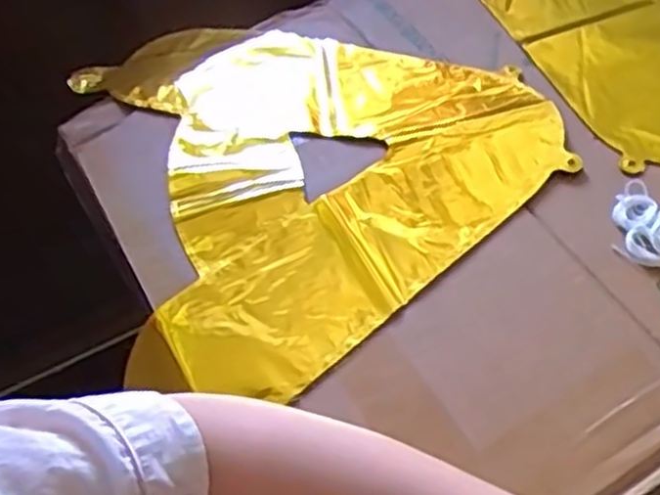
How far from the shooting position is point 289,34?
0.655 metres

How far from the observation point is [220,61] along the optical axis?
2.119 feet

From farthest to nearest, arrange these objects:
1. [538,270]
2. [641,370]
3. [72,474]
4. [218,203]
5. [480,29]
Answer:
[480,29] > [218,203] > [538,270] > [641,370] > [72,474]

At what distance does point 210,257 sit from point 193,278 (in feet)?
0.062

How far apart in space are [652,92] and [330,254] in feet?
0.924

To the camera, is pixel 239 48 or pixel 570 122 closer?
pixel 570 122

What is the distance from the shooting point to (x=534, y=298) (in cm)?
47.1

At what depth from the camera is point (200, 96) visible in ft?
2.052

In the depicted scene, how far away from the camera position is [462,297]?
1.568 feet

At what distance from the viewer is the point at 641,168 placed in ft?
1.703

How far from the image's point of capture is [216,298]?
1.664 feet

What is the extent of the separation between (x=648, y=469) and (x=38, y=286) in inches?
23.32

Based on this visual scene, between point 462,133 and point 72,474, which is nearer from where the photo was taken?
point 72,474

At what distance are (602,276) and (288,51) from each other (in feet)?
1.066

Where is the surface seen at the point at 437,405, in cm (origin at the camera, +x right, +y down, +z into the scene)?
(6.3, 9.2, 43.7)

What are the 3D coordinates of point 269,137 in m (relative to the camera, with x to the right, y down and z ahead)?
(-0.047, -0.086, 0.590)

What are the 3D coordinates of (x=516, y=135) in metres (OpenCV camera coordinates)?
(0.137, -0.082, 0.545)

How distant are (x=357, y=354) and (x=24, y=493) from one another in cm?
21.9

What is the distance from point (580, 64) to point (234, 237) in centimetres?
30.9

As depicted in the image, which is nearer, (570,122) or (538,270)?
(538,270)

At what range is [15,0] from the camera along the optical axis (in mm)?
1079

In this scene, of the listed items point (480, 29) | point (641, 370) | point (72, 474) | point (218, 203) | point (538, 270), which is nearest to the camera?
point (72, 474)

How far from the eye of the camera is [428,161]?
0.548 metres
